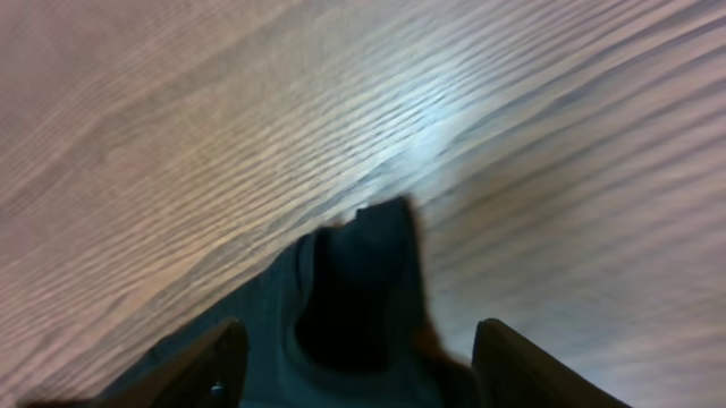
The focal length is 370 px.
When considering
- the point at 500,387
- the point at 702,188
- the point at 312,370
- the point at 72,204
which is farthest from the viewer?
the point at 72,204

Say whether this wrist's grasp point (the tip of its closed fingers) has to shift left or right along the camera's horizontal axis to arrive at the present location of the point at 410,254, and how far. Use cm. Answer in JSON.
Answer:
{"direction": "right", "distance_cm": 2.5}

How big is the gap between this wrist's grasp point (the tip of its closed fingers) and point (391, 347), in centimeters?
10.2

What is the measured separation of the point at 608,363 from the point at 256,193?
0.187 metres

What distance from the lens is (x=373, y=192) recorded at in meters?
0.182

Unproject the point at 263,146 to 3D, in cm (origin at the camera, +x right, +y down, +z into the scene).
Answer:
(-5.1, -3.0, 19.4)

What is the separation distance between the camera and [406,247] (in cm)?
17.9

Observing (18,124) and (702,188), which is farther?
(18,124)

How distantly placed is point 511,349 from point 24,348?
345mm

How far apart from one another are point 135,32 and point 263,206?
12.5 centimetres

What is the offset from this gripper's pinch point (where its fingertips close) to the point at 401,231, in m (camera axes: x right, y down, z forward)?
(0.020, -0.021, 0.083)

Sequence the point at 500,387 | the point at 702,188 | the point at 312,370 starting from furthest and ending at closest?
the point at 312,370 → the point at 702,188 → the point at 500,387

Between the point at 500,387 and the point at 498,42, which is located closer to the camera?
the point at 500,387

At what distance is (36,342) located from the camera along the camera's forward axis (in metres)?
0.262

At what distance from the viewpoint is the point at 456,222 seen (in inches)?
6.81

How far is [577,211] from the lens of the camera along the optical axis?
0.159m

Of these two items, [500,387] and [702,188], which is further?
[702,188]

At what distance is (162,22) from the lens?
0.201 m

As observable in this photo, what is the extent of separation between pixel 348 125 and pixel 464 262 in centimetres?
8.6

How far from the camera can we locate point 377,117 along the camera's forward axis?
176mm

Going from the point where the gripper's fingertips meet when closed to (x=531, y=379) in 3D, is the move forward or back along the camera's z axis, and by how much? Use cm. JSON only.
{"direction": "back", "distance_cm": 2.9}

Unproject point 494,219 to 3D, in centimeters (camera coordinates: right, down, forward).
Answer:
(6.1, 0.8, 16.8)

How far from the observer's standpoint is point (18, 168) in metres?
0.245

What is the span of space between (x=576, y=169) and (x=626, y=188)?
21 millimetres

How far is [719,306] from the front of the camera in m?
0.149

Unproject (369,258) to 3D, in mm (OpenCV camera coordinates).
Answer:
(5, 28, 184)

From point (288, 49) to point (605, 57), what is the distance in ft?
0.464
